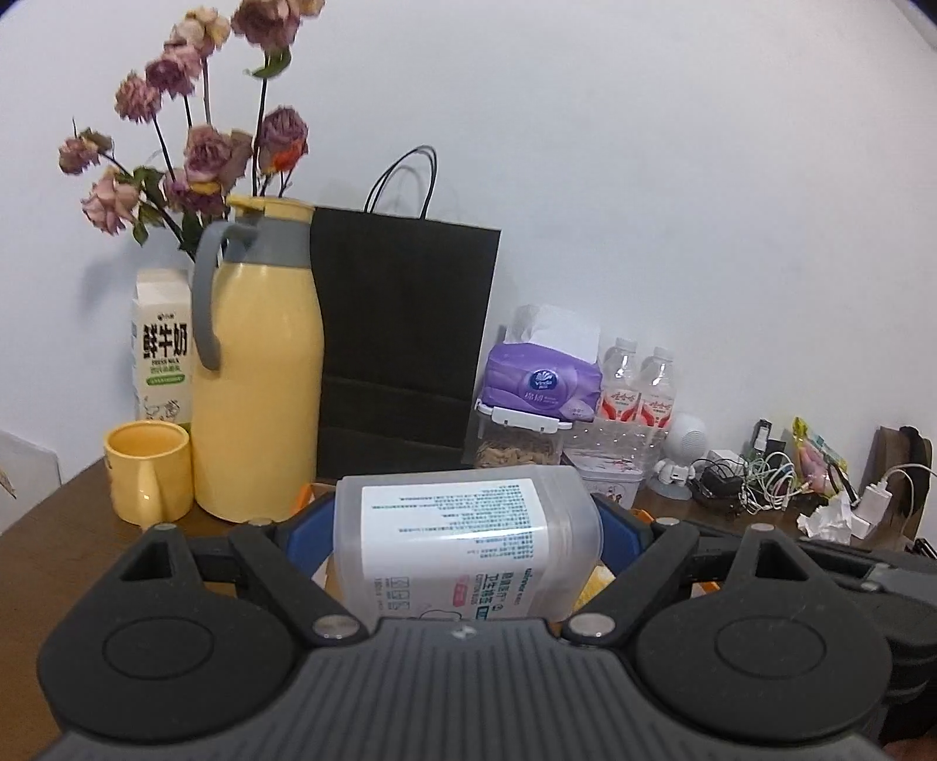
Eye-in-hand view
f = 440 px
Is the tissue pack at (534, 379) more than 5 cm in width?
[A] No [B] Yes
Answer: B
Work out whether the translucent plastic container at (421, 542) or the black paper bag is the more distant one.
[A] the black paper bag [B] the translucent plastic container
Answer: A
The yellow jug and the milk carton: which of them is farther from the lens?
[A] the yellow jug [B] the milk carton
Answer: B
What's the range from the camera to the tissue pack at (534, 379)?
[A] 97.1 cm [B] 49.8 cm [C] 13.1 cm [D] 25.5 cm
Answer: B
